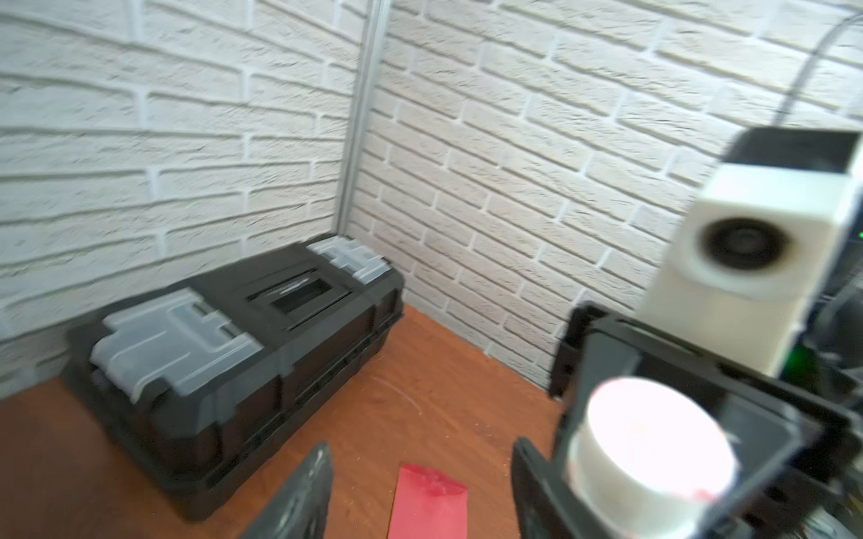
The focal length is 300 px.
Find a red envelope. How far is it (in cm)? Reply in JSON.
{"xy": [429, 508], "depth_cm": 43.1}
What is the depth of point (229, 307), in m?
0.364
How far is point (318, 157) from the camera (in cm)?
66.1
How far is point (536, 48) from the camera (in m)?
0.535
